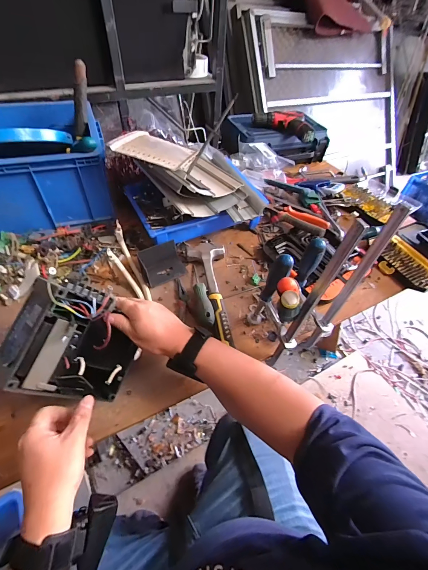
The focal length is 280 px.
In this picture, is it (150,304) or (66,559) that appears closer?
(66,559)

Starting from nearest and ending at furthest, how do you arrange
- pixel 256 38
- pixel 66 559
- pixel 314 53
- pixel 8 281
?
pixel 66 559 → pixel 8 281 → pixel 256 38 → pixel 314 53

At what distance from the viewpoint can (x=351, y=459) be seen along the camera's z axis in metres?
0.267

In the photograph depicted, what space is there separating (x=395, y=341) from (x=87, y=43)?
5.296 ft

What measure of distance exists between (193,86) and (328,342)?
1.179m

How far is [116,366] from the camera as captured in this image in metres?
0.427

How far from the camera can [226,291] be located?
0.617 metres

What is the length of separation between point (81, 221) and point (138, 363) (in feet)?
1.326

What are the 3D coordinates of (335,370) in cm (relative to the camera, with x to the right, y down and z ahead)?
(52.7, 37.0, 119.6)

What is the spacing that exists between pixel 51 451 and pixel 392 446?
117.1 cm

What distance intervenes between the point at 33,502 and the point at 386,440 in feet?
3.825

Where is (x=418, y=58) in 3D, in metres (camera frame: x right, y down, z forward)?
(1.351, -1.498, 1.822)

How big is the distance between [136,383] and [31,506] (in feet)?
0.702

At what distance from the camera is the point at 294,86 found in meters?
1.628

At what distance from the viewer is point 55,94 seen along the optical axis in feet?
2.667

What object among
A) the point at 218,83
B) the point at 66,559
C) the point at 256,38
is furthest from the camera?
the point at 256,38

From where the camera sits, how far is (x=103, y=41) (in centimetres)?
77.5

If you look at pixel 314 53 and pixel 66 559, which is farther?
pixel 314 53

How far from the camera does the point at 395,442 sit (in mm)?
1010

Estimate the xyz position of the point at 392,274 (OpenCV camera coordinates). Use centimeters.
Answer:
(42.7, -2.5, 65.8)

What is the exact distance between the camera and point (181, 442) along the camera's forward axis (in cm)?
101.3

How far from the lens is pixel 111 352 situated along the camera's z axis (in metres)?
0.430

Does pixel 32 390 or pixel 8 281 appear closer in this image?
pixel 32 390
